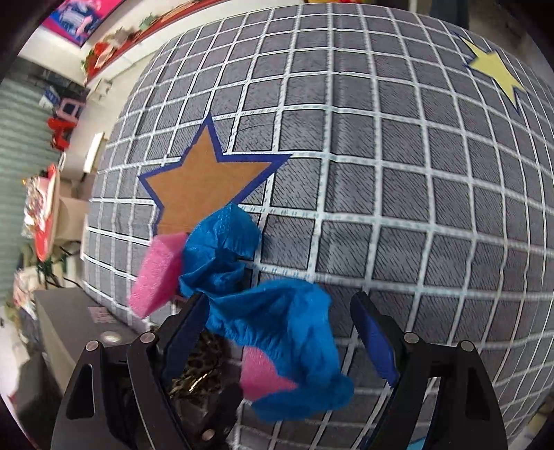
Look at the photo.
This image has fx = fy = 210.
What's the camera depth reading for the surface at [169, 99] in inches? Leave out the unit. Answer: 7.6
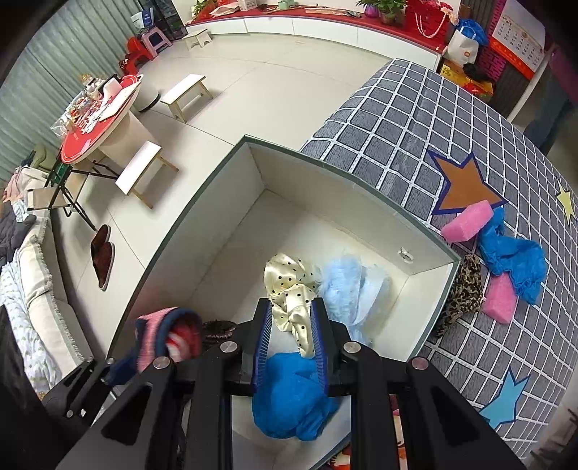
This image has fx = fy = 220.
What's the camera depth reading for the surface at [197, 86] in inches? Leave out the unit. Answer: 40.5
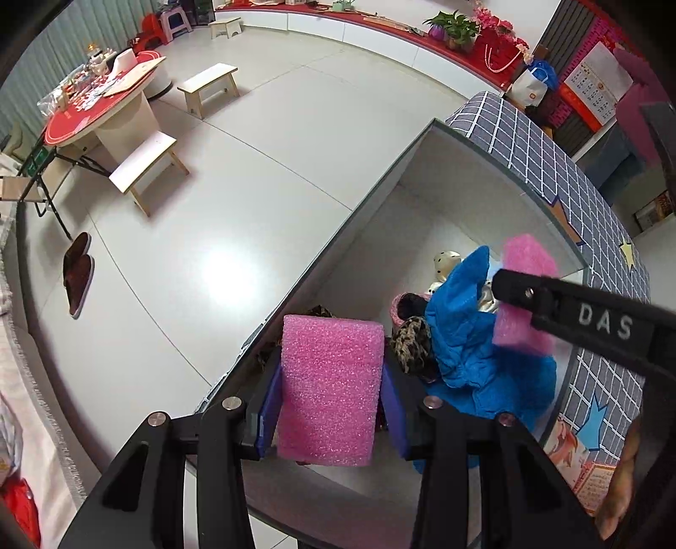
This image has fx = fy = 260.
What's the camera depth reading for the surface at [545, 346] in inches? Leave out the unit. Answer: 4.4
